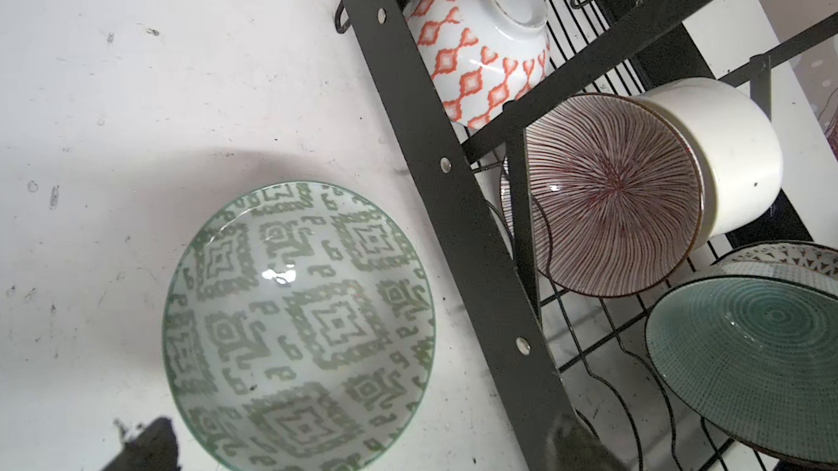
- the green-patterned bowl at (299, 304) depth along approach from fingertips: 12 centimeters.
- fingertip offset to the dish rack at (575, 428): 4 centimeters to the right / 1 centimeter up / 1 centimeter back.
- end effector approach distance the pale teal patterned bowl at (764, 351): 12 centimeters.
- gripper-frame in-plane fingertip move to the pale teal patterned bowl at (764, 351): In the gripper frame, pointing the fingers straight at the pale teal patterned bowl at (764, 351) calls for a shift of 24 centimeters to the right and 10 centimeters down.
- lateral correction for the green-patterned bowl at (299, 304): Left.
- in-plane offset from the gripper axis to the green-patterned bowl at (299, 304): To center the green-patterned bowl at (299, 304) on the tool axis, the gripper moves 3 centimeters to the left and 6 centimeters down.
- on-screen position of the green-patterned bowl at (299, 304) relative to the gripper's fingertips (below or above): Above.
